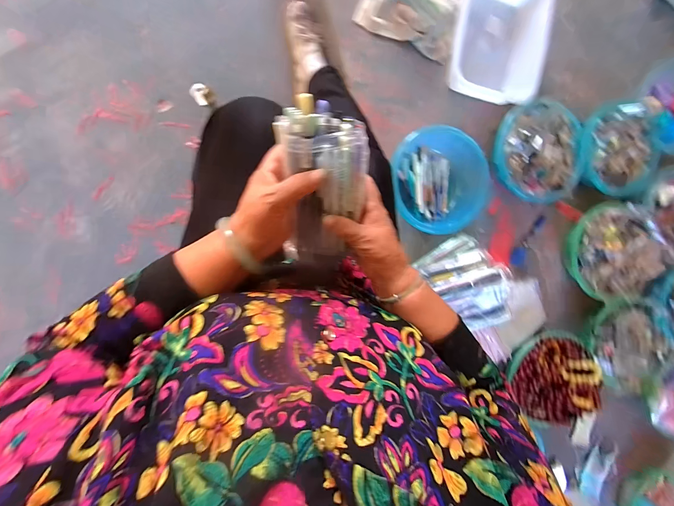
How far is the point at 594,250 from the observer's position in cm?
70.5

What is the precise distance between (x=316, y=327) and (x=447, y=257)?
491 mm

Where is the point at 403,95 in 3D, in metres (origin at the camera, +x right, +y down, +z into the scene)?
(0.158, -0.376, 0.689)

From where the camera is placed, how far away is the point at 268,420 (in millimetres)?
201

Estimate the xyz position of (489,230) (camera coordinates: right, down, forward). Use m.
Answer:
(0.386, -0.057, 0.731)

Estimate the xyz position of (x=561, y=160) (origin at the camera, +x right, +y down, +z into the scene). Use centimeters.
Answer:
(51.7, -21.2, 66.3)

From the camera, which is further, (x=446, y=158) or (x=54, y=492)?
(x=446, y=158)

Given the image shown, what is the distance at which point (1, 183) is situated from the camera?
68.5 cm

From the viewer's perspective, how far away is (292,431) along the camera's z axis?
0.626 feet

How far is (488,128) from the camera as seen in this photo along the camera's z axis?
2.368 ft

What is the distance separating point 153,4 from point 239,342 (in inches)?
35.78

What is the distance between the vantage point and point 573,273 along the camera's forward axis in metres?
0.75

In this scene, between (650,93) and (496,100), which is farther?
(650,93)

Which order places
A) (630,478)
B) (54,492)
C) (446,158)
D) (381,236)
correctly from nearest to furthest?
(54,492) < (381,236) < (446,158) < (630,478)

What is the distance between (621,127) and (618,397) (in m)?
0.72

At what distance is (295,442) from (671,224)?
1109 mm

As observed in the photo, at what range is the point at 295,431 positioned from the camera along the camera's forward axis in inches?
7.47

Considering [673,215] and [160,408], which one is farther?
[673,215]

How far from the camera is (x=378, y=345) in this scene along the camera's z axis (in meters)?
0.27

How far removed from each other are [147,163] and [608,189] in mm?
1175

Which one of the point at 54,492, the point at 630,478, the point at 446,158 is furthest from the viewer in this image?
the point at 630,478

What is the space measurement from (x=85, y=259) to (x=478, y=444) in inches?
35.89

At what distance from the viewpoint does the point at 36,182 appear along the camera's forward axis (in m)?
0.69
